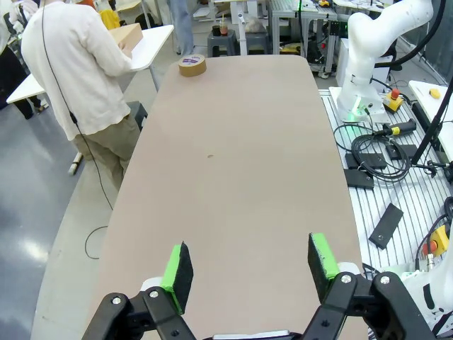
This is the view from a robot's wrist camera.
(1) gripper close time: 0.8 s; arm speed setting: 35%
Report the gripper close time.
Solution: The gripper close time is 0.8 s.
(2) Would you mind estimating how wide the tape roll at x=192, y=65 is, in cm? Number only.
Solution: 11.1
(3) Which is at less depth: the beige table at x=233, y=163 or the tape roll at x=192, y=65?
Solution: beige table
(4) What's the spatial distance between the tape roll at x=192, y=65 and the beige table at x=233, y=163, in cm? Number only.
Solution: 50.3
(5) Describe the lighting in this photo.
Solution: The scene is brightly and fairly evenly lit, with some glare on the floor at the left.
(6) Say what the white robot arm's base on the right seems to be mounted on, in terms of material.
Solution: It seems to be mounted on a slotted metal surface.
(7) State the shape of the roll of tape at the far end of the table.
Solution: The roll of tape is round, like a short ring.
